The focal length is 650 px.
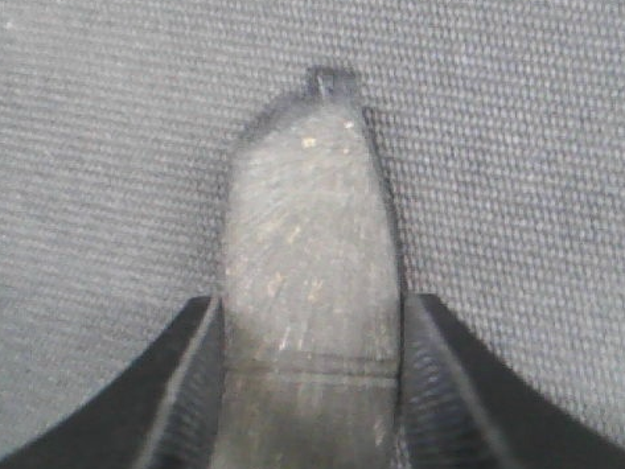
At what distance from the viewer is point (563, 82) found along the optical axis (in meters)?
0.14

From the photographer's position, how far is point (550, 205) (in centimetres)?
13.7

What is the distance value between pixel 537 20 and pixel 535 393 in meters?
0.08

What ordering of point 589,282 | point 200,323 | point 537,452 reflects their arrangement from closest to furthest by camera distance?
point 537,452
point 200,323
point 589,282

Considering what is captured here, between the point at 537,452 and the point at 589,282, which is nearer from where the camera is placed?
the point at 537,452

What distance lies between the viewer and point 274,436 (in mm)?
121

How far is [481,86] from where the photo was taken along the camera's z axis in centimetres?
13.9

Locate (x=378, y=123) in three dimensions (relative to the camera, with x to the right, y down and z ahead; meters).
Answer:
(0.015, -0.024, 0.142)

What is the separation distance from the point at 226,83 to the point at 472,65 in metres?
0.06

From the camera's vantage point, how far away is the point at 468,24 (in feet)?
0.46

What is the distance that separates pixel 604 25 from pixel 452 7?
3.1cm

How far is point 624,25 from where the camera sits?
134 millimetres

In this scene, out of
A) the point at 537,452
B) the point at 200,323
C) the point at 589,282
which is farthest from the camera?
the point at 589,282

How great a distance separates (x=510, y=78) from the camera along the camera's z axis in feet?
0.45

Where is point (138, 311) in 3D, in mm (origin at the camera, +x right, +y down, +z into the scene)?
(-40, 17, 152)

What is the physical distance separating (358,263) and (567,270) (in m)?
0.05

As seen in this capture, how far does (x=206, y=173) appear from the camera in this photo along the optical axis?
14.9 cm

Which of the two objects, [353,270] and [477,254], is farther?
[477,254]

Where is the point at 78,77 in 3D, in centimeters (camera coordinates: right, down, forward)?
(-5.5, -3.7, 15.3)

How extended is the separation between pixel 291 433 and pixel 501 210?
0.204ft

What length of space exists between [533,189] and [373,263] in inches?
1.68

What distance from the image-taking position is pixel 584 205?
0.447 ft

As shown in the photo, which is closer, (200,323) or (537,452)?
(537,452)
